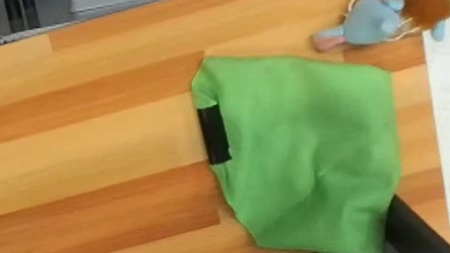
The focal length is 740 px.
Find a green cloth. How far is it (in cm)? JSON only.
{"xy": [307, 176], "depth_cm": 60.7}
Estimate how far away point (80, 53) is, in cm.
57.6
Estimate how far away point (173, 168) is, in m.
0.61
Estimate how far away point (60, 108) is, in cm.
59.2
